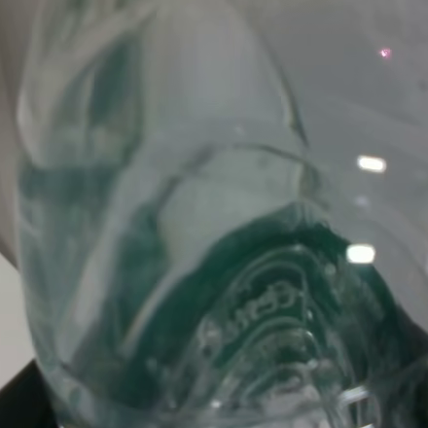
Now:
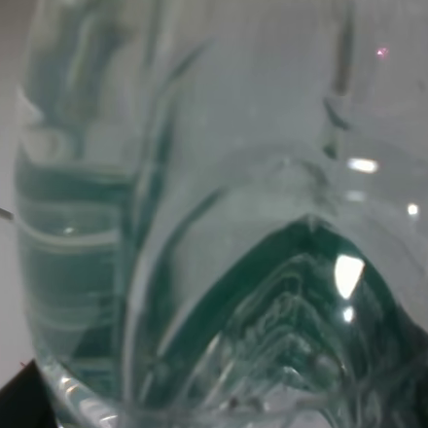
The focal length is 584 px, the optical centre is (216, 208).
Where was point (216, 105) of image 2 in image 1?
[240, 157]
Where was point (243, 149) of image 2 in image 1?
[274, 192]
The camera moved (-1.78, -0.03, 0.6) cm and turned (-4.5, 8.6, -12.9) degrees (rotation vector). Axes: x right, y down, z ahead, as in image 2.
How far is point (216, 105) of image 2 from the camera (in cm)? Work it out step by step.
Match in image 1: (240, 157)
Lens distortion: small
Corrected for the turn = (240, 157) rotated by (4.5, -8.6, 12.9) degrees = (169, 107)
Disparity in x = 169 − 216 = -47 px
Pixels from centre = 169 − 216 = -47 px
Depth = (focal length × move right − pixels from centre × move ahead) / disparity = (584 × (-1.78) − (-47) × 0.6) / (-47) = (-1039.52 − (-28.2)) / (-47) = -1011.32 / (-47) = 21.5 cm
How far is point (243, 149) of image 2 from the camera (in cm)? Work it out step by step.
Match in image 1: (274, 192)
Lens distortion: small
Corrected for the turn = (274, 192) rotated by (4.5, -8.6, 12.9) degrees = (194, 150)
Disparity in x = 194 − 243 = -49 px
Pixels from centre = 194 − 216 = -22 px
Depth = (focal length × move right − pixels from centre × move ahead) / disparity = (584 × (-1.78) − (-22) × 0.6) / (-49) = (-1039.52 − (-13.2)) / (-49) = -1026.32 / (-49) = 20.9 cm
